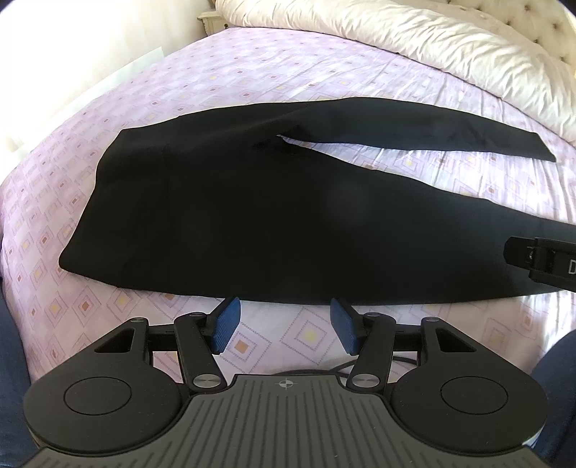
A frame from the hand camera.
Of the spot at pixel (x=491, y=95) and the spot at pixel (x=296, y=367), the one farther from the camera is the spot at pixel (x=491, y=95).
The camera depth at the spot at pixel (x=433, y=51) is 436mm.
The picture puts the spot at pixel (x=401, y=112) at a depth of 336mm.
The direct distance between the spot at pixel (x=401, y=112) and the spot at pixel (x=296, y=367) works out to 362mm.
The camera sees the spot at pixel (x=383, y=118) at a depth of 318mm.
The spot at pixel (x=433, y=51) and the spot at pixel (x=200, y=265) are 667mm apart.
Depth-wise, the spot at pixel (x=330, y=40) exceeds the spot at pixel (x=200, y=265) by 325mm.
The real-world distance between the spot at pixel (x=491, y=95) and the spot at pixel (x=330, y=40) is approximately 443mm.
